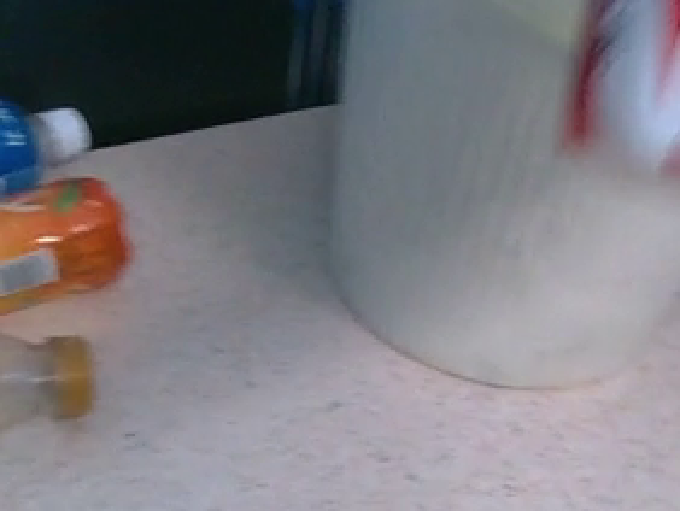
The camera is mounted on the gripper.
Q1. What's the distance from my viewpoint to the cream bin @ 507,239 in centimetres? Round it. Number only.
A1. 47

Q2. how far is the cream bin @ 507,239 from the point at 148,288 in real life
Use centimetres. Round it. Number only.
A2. 22

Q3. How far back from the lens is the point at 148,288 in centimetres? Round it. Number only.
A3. 57

